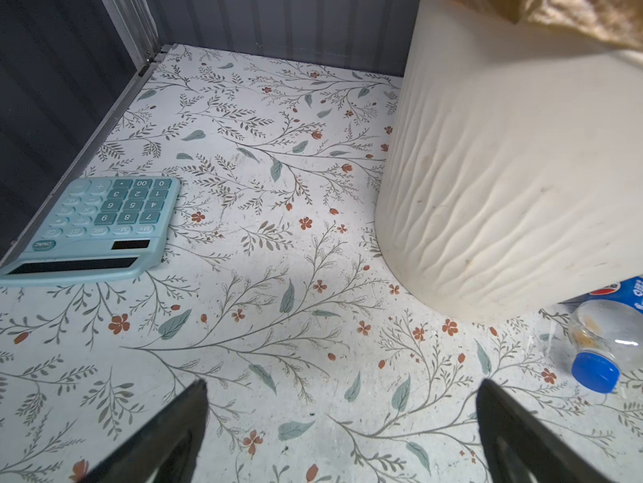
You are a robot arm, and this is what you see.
Prompt: Of the point at (340, 209) and the point at (446, 418), which is a longer way from the camera?
Response: The point at (340, 209).

Prompt: Find out if the point at (542, 29) is farther than 5 centimeters from the camera
(yes/no)
Response: Yes.

Prompt: How far away from the viewer does the point at (77, 93) sit in centimetres?
Response: Roughly 43.0 centimeters.

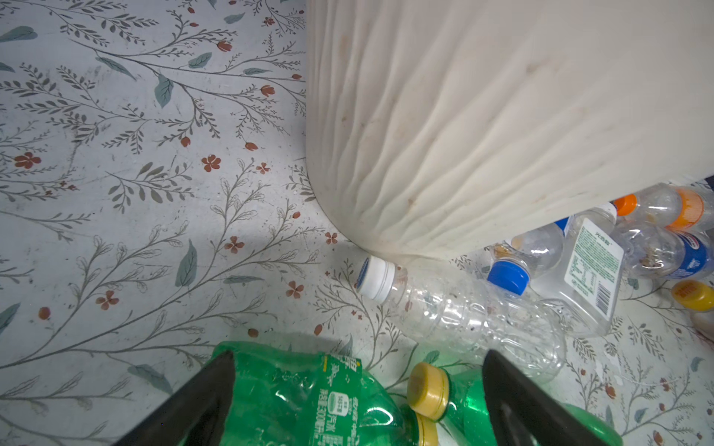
Prompt: Of the point at (190, 144) and the point at (645, 199), which is a longer way from the camera?
Response: The point at (645, 199).

Prompt: Find out if the point at (290, 220) is farther than 40 centimeters from the camera
(yes/no)
Response: No.

Prompt: How far away from the viewer does the point at (589, 88) sit in centimetres?
Response: Roughly 6.7 centimeters.

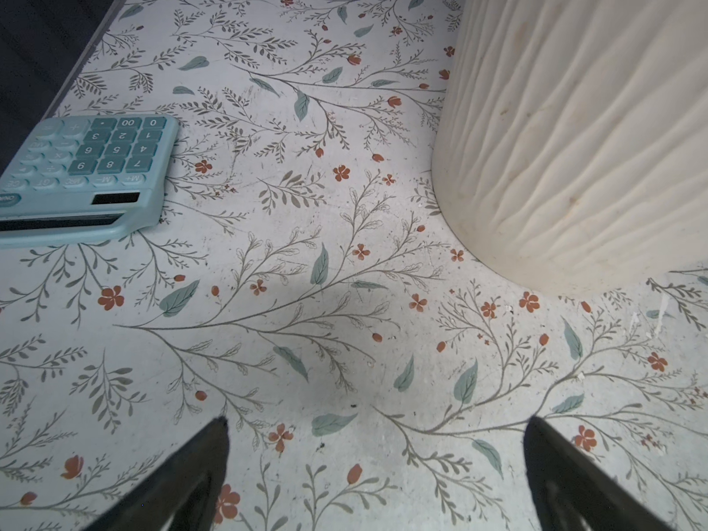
Prompt: Of the point at (318, 259) and the point at (265, 477), which is a longer way from the camera?
Response: The point at (318, 259).

Prompt: Find out if the point at (289, 219) is farther than 11 centimeters from the camera
(yes/no)
Response: Yes.

Prompt: How far away from the viewer does the point at (702, 116) sit in centimetres?
Response: Roughly 9.2 centimeters.

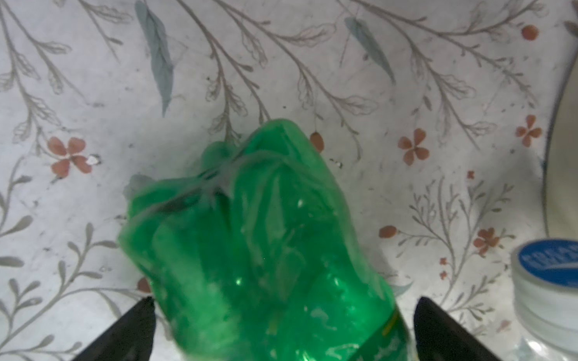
Prompt: Find out if the point at (366, 53) is farther than 20 centimeters from the camera
(yes/no)
Response: No.

Prompt: How far away from the viewer does the point at (301, 125) sit in centimetres?
Response: Roughly 10.1 centimeters.

